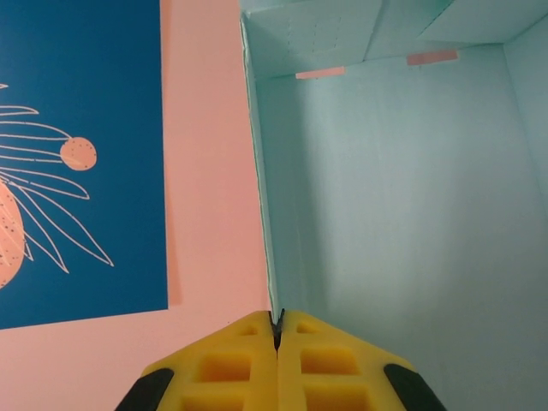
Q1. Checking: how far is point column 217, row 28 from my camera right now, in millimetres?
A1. Approximately 396 millimeters.

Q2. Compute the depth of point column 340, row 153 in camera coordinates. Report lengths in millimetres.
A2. Approximately 130 millimeters.

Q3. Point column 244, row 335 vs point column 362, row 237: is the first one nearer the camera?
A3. Yes.

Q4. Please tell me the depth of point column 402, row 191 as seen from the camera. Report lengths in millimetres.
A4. Approximately 125 millimeters.

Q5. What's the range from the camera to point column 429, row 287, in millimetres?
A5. Approximately 121 millimeters.

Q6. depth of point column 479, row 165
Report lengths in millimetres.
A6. Approximately 122 millimeters.

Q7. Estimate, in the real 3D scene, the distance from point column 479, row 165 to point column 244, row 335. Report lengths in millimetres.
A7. Approximately 103 millimeters.

